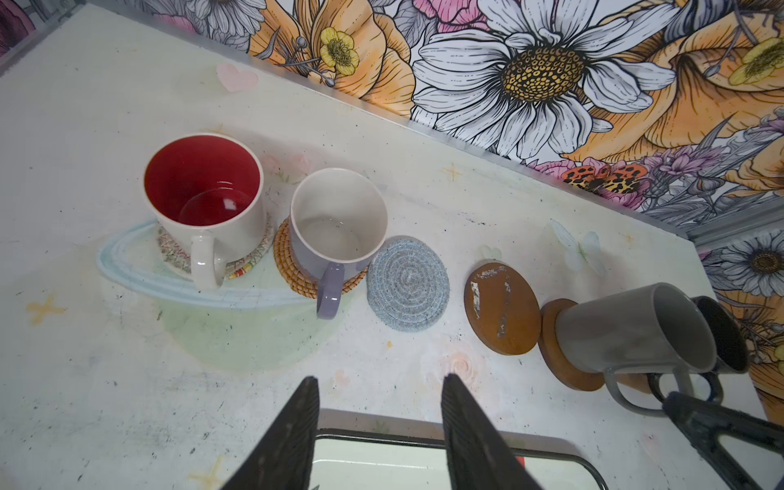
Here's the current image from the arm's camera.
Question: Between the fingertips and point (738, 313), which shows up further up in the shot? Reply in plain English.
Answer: In the shot, point (738, 313) appears further up.

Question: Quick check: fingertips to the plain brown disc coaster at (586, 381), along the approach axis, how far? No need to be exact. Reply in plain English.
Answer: It's 7 inches.

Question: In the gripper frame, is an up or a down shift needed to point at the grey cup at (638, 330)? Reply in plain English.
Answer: You'd move down.

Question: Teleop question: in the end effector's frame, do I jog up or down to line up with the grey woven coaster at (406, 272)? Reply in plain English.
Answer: Move the gripper down.

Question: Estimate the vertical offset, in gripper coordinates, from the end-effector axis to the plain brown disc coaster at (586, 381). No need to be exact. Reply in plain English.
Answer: You'd move 9 inches down.

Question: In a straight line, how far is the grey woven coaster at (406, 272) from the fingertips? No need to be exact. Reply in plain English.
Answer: roughly 9 inches

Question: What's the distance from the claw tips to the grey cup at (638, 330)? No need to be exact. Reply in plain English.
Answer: Looks like 12 inches.

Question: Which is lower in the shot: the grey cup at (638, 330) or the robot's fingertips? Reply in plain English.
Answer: In the shot, the robot's fingertips appear lower than the grey cup at (638, 330).

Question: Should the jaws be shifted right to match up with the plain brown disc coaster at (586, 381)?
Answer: yes

